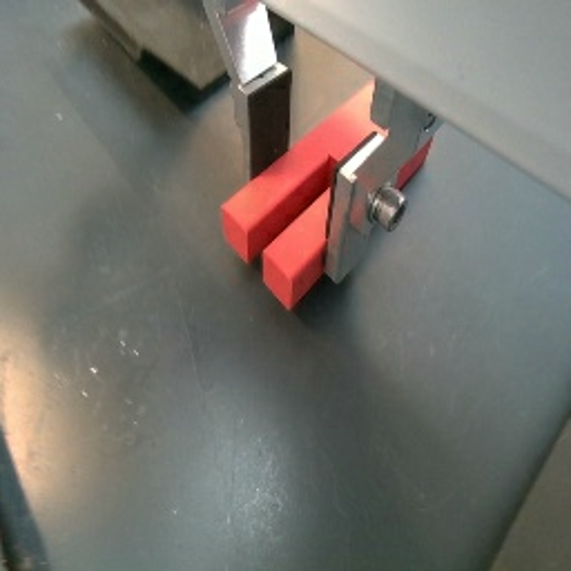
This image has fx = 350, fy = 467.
The 3D distance between the spot at (235, 462) and the spot at (128, 184) comes to twelve centimetres.
The camera depth at the spot at (487, 360) is thirteen centimetres.
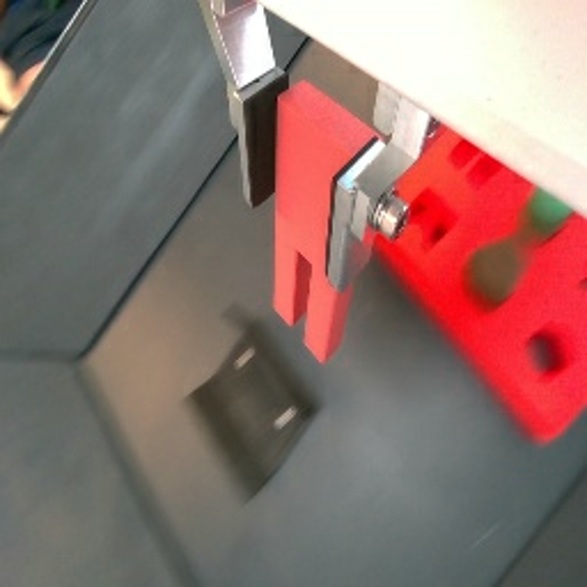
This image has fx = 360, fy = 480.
The 3D distance between the spot at (159, 423) and the spot at (290, 377) comes to nineteen centimetres.
The camera depth at the spot at (464, 551) is thirty-five centimetres.
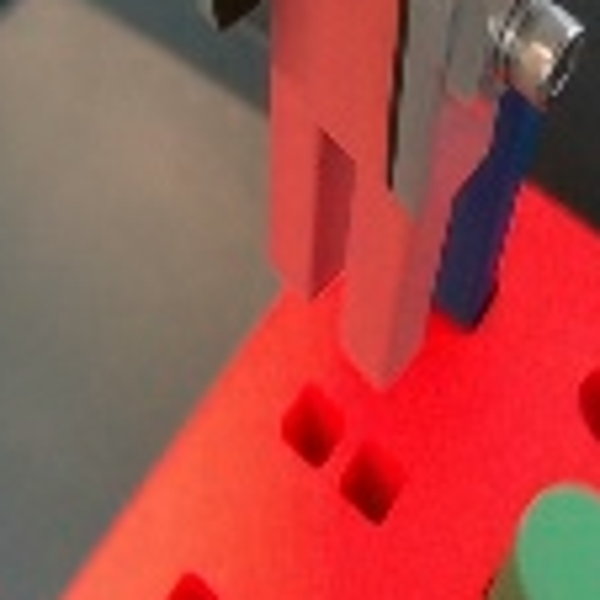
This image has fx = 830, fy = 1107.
The 3D distance between the spot at (464, 523) and the spot at (151, 331) comes to fifteen centimetres.
The camera depth at the spot at (464, 523) is twenty-eight centimetres.
